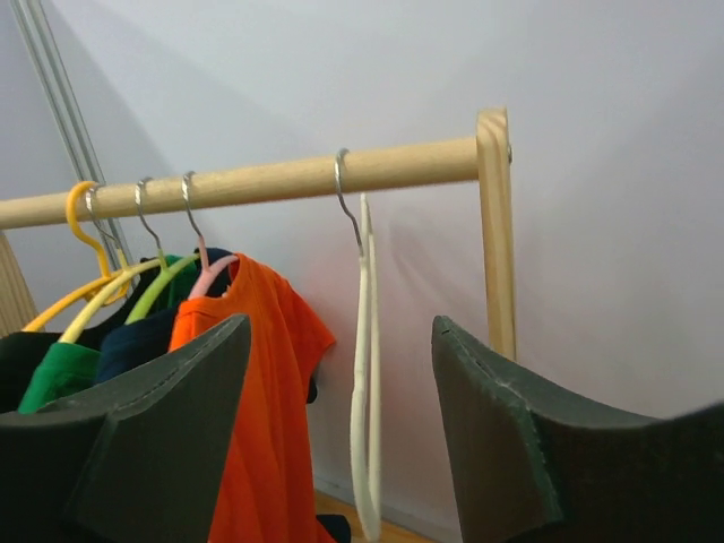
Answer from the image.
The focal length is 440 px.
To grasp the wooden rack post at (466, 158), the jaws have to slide right.
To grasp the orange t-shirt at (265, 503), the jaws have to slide left.
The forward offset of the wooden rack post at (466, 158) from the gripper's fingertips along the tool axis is 0.14 metres.
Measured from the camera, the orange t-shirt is 0.34 metres away.
